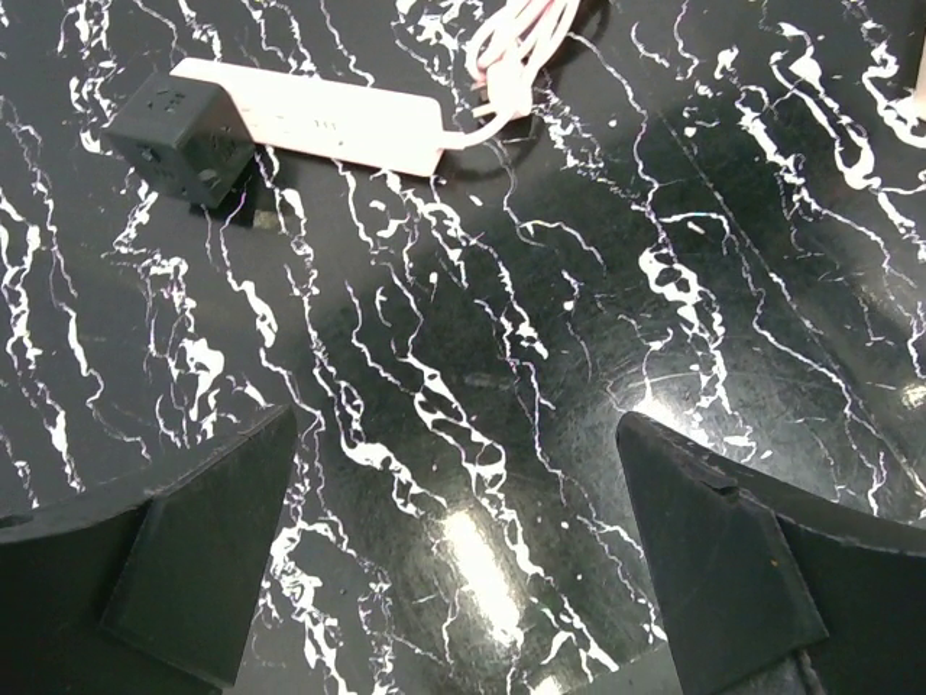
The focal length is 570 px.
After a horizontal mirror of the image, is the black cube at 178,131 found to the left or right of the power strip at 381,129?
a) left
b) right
b
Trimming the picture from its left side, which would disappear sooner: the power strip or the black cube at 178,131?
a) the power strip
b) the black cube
b
